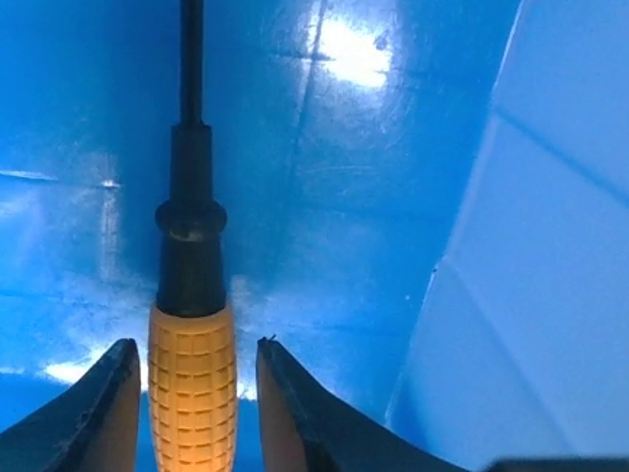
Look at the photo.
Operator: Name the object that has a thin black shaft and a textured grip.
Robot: A screwdriver
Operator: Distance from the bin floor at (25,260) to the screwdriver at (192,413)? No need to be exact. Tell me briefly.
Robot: My estimate is 0.06m.
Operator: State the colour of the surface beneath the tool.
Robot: Blue
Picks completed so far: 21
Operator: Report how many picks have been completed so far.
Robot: 21 picks have been completed so far.
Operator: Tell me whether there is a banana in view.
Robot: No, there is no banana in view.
